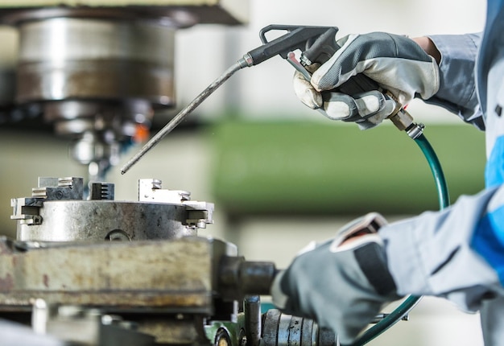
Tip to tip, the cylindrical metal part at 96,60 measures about 22 cm.
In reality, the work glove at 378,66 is 11 cm wide.
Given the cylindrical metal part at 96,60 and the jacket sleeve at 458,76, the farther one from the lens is the cylindrical metal part.
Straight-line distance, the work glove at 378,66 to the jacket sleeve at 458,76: 15 cm.
